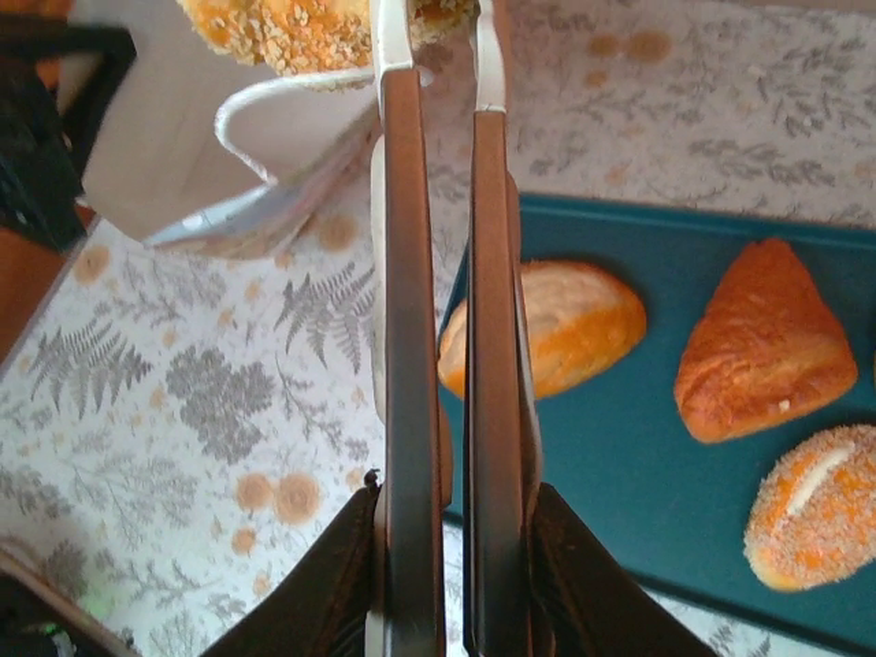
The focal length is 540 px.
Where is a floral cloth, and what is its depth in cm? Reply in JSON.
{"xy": [189, 427], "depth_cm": 47.2}
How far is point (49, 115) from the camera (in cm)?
19.0
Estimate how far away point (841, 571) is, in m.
0.279
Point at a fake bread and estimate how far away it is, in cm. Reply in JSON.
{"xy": [768, 359], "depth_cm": 32.3}
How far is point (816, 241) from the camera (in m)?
0.380
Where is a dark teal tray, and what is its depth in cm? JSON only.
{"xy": [664, 498], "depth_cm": 35.1}
